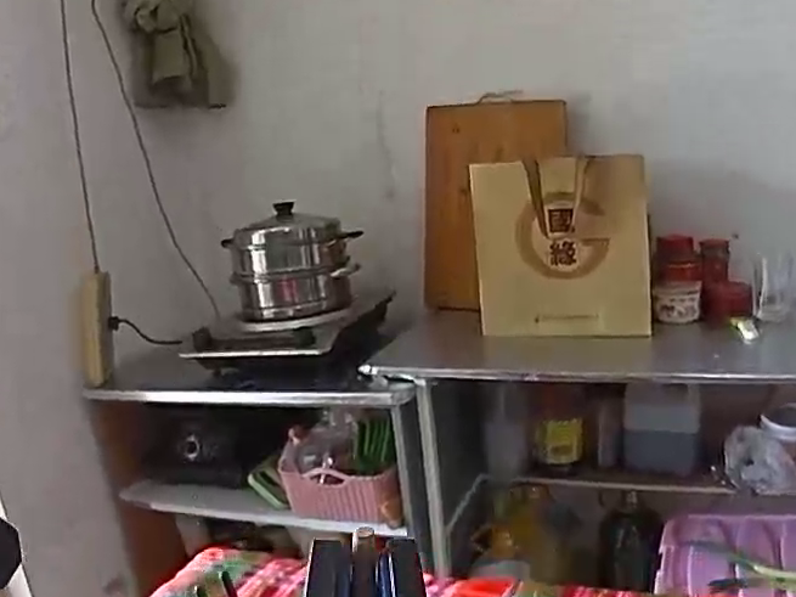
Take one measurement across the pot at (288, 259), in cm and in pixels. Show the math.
True size: about 23.0 cm
Opposite edges: (232, 268), (346, 253)
Apparent size = sqrt((346 - 232)^2 + (268 - 253)^2) = 115 px
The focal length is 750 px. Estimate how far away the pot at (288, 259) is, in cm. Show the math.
Distance = focal length * true size / apparent size = 750 * 23.0 / 115 = 150.0 cm
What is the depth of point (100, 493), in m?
1.58
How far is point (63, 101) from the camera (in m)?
1.42
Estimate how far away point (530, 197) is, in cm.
124.7
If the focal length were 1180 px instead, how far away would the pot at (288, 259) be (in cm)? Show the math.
Distance = focal length * true size / apparent size = 1180 * 23.0 / 115 = 236.0 cm
